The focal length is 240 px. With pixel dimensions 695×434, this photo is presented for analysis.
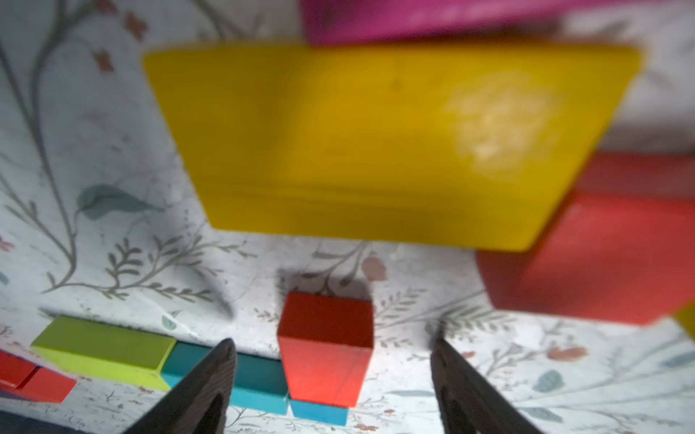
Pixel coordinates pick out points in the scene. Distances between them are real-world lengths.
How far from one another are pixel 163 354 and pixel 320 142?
0.134 meters

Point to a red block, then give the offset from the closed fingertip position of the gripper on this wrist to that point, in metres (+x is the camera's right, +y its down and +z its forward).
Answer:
(325,368), offset (-0.005, 0.000, -0.011)

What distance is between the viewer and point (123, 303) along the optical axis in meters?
0.106

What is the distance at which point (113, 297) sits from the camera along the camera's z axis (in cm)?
10.4

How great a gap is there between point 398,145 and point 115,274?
11.4 centimetres

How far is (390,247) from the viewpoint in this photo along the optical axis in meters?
0.067

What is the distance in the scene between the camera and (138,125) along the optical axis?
0.053 meters

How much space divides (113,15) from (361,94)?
0.045 meters

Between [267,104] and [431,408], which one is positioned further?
[431,408]

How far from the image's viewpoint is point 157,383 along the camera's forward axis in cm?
12.1

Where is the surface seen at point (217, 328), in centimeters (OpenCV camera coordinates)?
(-5.4, 4.9, 11.0)

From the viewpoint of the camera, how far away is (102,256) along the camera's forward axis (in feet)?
0.281

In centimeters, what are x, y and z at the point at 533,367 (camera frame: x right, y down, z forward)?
(7.9, 5.8, 9.8)

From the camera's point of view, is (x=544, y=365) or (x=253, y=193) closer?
(x=253, y=193)

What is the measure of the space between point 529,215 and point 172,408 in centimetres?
9.0

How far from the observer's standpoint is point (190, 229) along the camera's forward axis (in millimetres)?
72

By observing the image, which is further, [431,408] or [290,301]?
[431,408]

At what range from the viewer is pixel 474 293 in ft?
0.243
